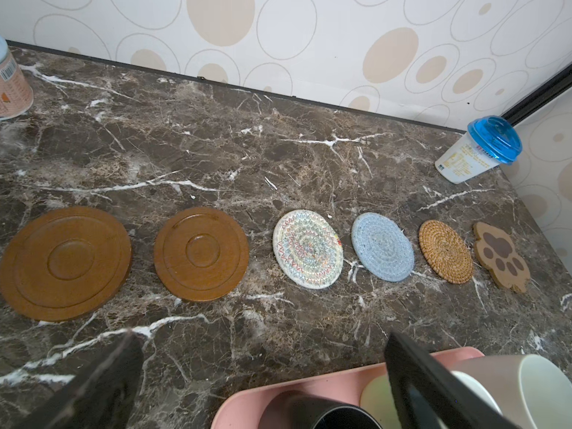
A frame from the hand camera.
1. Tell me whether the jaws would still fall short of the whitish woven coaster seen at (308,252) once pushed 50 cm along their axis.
No
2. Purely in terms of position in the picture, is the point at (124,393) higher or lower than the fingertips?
Lower
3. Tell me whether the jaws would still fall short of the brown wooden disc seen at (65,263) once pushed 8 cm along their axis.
Yes
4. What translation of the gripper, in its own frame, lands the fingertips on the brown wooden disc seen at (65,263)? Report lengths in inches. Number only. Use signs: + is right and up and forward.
(-7.8, -2.8, 5.3)
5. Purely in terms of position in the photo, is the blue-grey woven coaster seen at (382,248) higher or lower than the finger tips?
Higher
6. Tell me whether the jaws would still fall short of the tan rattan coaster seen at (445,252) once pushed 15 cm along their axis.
Yes
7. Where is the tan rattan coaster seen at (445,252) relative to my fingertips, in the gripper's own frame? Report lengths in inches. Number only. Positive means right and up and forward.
(12.1, -6.4, 11.0)
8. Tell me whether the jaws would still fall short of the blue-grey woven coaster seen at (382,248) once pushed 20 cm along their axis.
Yes
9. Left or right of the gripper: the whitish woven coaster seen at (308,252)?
right
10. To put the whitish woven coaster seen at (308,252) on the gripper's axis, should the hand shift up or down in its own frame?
down
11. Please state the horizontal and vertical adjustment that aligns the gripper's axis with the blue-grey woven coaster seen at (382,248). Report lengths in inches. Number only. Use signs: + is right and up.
(7.2, -5.3)
